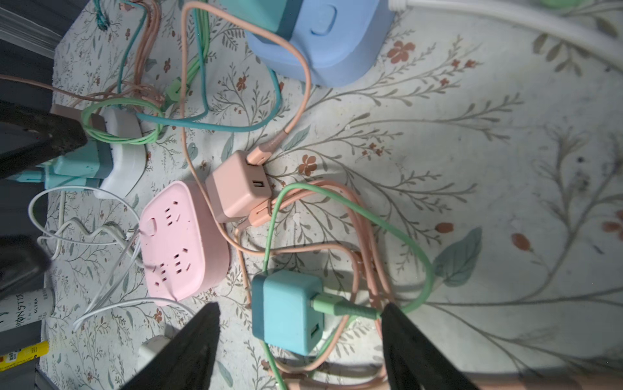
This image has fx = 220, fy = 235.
### How far does the teal plug seen at column 286, row 312 sit to either side of the jaws? (in millimeters)
left: 8

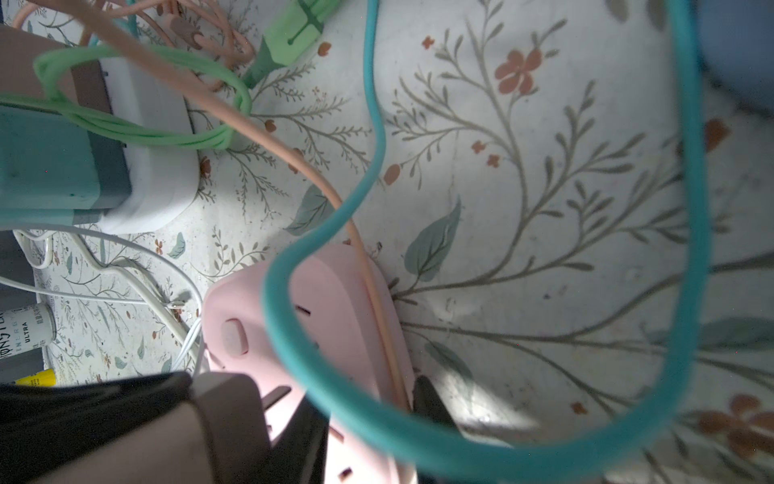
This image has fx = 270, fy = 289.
### How far does the plug seen at column 289, row 42 sit to either side of the jaws? (in millimeters)
left: 34

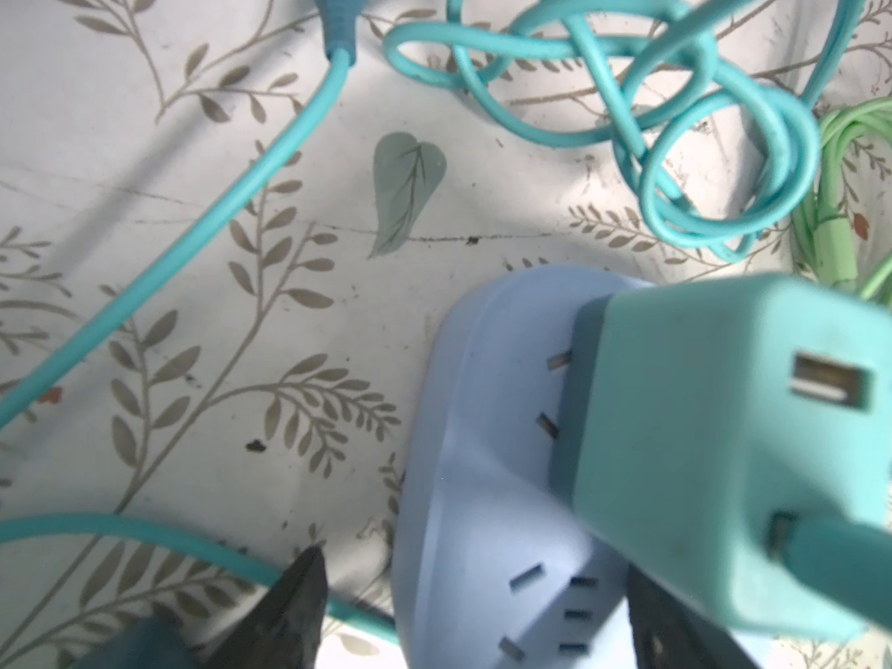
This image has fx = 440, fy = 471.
### How far does the pale blue socket cube seen at column 498, row 505 sit to either side of the jaws? (in millimeters)
right: 6

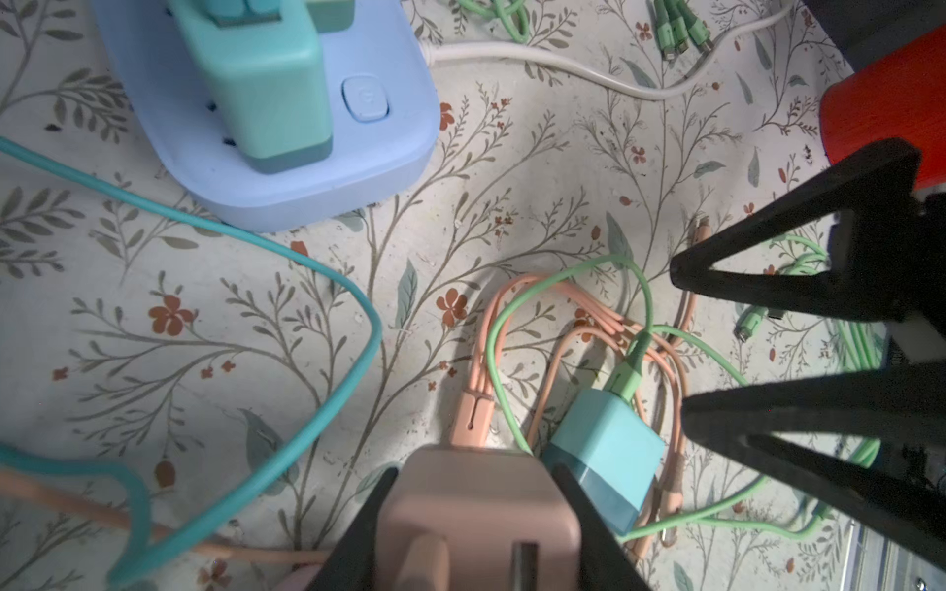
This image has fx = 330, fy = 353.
### How far does the dusty-pink cube plug seen at column 476, row 511 sit to either side of the jaws? (in millimeters)
right: 1

